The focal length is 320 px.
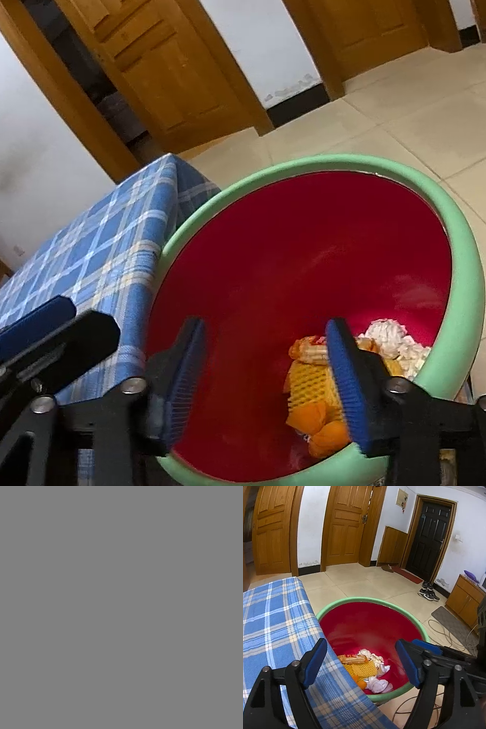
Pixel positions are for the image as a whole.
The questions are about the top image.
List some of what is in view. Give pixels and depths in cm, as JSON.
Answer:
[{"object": "red basin", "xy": [458, 301], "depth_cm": 10.0}]

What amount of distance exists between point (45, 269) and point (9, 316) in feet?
0.315

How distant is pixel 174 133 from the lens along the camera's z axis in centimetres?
211.3

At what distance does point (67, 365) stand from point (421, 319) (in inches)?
11.98

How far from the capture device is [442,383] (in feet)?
0.284

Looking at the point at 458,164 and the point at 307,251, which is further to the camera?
the point at 458,164

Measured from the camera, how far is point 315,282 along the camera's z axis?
1.053 ft

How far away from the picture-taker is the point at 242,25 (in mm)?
1316

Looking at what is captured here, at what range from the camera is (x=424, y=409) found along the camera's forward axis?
2.43 inches

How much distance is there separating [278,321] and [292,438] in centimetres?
13.2

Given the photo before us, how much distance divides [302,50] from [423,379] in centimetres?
170.8

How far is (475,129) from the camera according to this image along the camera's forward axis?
2.933ft

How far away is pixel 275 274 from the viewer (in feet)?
1.043

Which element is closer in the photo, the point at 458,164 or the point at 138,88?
the point at 458,164

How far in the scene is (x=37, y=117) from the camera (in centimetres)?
148.2

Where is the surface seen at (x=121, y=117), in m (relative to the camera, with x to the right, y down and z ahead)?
(-1.232, -1.236, 2.855)

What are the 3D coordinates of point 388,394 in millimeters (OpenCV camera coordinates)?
(37, 39, 69)

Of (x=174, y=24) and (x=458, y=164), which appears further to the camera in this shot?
(x=174, y=24)
